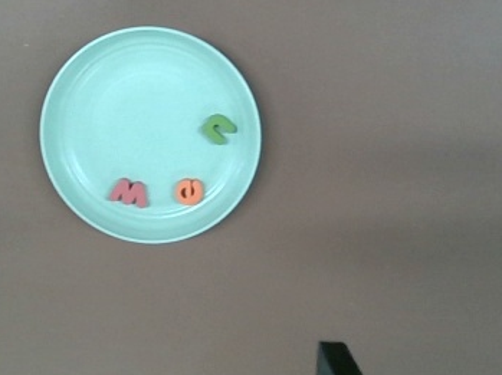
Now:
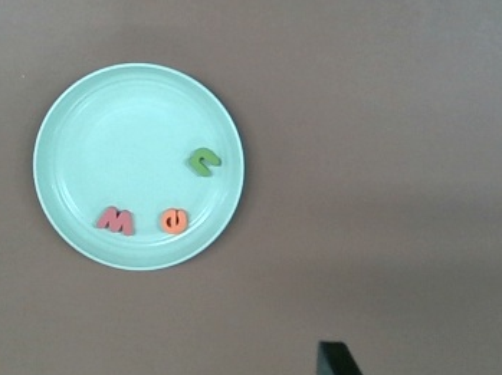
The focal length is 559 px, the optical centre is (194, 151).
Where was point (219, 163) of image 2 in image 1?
[234, 129]
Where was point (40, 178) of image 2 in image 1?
[49, 151]
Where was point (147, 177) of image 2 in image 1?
[159, 146]
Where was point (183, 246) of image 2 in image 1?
[199, 217]
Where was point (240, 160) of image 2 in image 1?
[257, 125]
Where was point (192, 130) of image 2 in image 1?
[204, 95]
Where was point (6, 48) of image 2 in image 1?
[7, 15]
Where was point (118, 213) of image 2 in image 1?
[131, 184]
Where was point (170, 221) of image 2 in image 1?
[185, 192]
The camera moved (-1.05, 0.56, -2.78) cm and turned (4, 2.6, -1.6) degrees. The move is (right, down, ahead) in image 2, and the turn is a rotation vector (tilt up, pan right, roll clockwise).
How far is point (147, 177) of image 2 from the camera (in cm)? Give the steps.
Same point in image 1: (159, 146)
Lens distortion: small
Corrected for the turn = (159, 146) rotated by (-4, -2.6, 1.6) degrees = (133, 184)
Shift in x = 133 - 147 = -14 px
Pixels from centre = 133 - 194 = -61 px
Depth = (focal length * move right - pixels from centre * move ahead) / shift = (559 * (-1.05) - (-61) * (-2.78)) / (-14) = (-586.95 - 169.58) / (-14) = -756.53 / (-14) = 54.0 cm
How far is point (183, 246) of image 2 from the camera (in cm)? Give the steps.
Same point in image 1: (199, 217)
Lens distortion: small
Corrected for the turn = (199, 217) rotated by (-4, -2.6, 1.6) degrees = (171, 257)
Shift in x = 171 - 183 = -12 px
Pixels from centre = 171 - 194 = -23 px
Depth = (focal length * move right - pixels from centre * move ahead) / shift = (559 * (-1.05) - (-23) * (-2.78)) / (-12) = (-586.95 - 63.94) / (-12) = -650.89 / (-12) = 54.2 cm
